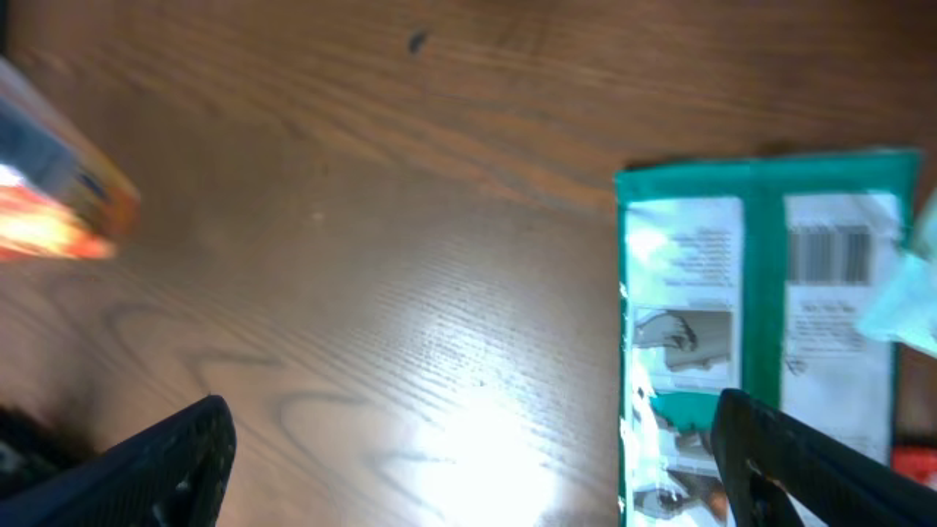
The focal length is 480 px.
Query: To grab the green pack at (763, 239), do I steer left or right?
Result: right
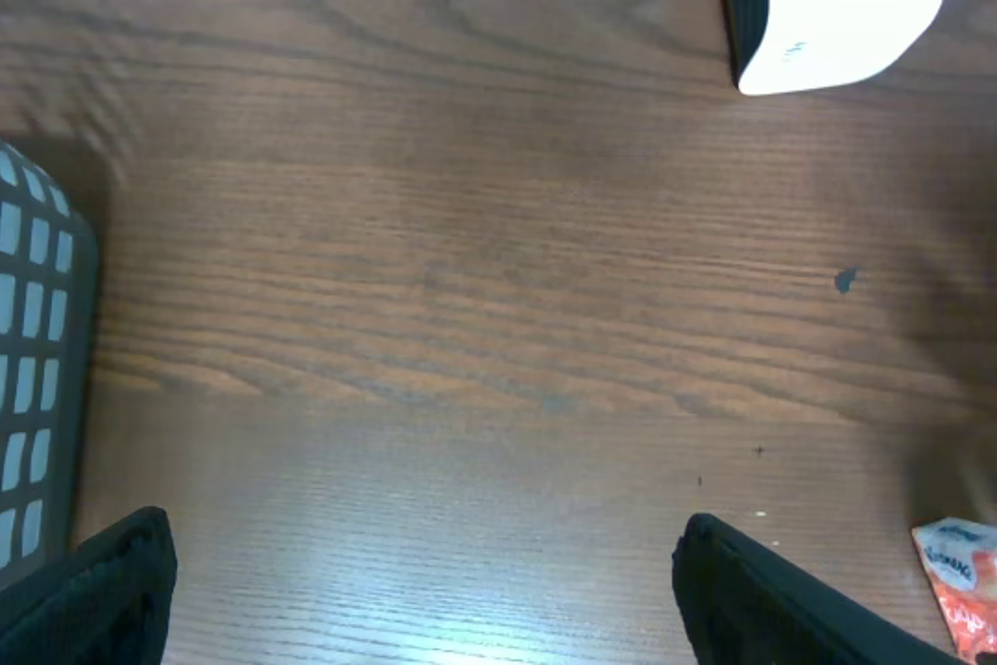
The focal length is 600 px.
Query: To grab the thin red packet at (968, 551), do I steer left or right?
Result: right
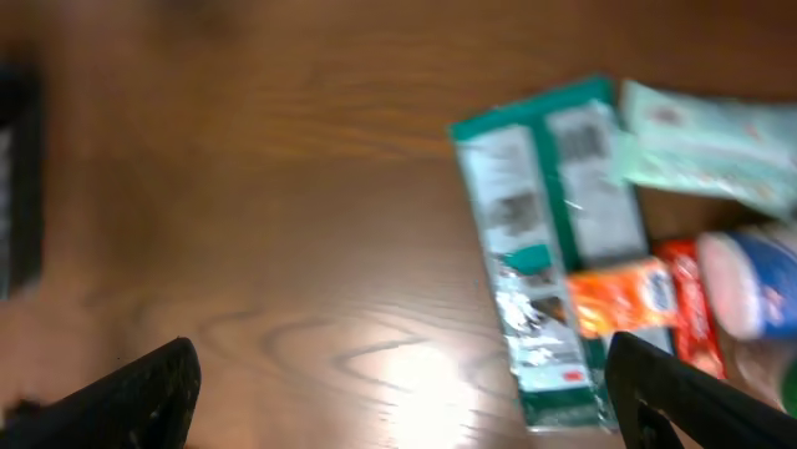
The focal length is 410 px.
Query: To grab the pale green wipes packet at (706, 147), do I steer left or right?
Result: right
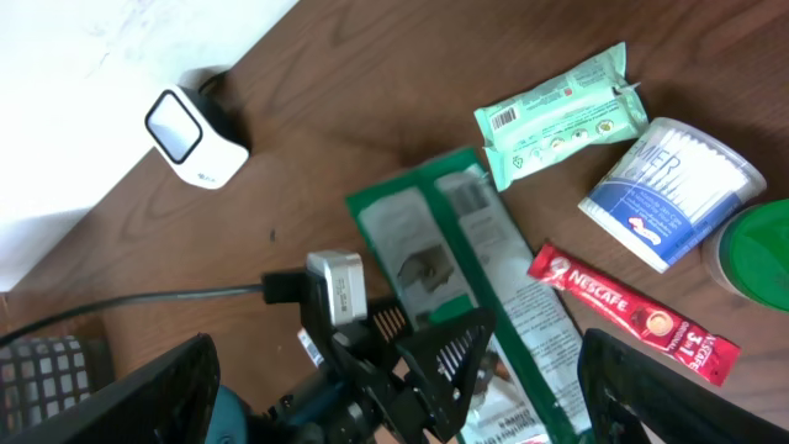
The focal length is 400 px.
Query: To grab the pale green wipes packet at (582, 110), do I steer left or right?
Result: right
